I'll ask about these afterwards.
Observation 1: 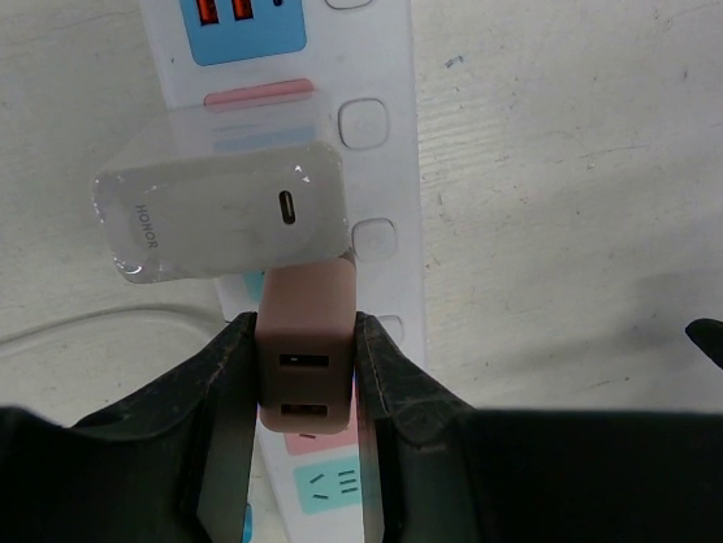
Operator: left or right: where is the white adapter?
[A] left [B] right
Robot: [A]
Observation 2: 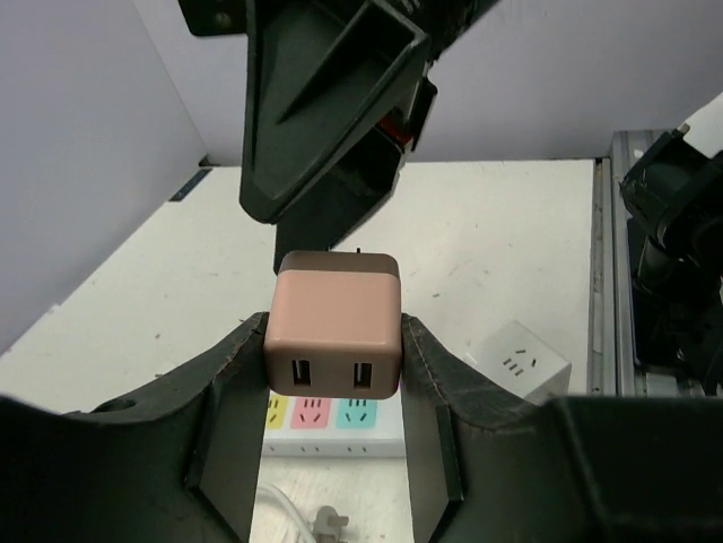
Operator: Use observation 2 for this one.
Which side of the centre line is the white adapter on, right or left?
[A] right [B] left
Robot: [A]
